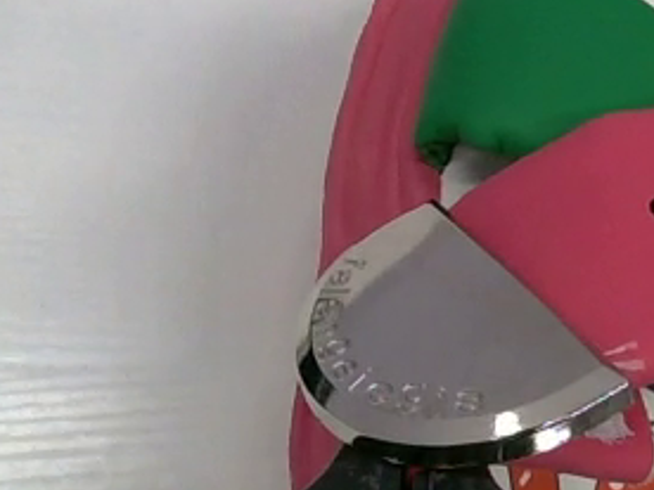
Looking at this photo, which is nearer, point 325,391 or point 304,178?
point 325,391

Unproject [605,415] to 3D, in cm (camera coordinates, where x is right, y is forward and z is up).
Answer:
(3.6, 11.5, -2.2)

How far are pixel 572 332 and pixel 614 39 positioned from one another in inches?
2.57

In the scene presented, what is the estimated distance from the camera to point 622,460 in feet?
0.452

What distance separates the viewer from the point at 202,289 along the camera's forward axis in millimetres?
234

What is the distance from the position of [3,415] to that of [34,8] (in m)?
0.100

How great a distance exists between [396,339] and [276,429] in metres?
0.111

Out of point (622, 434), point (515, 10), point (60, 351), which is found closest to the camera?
point (622, 434)

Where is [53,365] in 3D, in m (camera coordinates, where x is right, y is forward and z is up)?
(-0.063, 0.223, -0.028)

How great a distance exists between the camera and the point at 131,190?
0.779 feet

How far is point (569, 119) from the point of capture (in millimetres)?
152

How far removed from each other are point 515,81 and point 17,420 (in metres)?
0.136

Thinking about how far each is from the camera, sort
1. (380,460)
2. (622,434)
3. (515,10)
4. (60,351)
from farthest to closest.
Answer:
(60,351), (515,10), (622,434), (380,460)

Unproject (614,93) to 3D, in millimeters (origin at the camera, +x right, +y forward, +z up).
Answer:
(49, 155, 26)

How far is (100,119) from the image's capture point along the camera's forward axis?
24.1 cm

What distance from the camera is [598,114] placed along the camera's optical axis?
0.152 meters

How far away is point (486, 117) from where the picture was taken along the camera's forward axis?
0.153 m

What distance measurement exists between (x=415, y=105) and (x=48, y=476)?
122 mm

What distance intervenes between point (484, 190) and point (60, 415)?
0.407 ft

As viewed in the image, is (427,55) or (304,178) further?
(304,178)

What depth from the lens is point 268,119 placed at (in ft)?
0.820

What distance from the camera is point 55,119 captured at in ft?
0.782

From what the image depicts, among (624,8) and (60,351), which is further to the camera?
(60,351)
